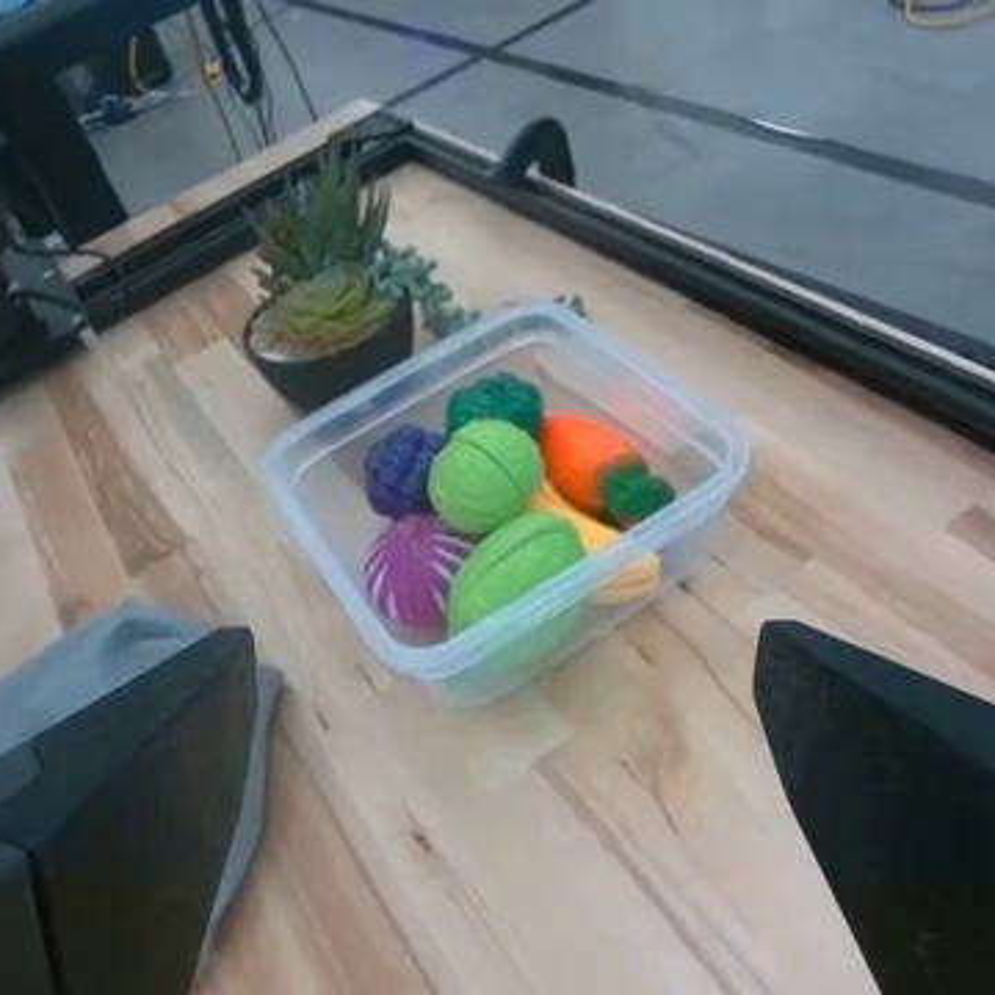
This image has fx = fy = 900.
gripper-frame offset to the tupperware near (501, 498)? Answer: 2.1 cm right, 7.3 cm down, 25.1 cm forward
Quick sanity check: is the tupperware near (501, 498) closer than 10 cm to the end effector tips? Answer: No
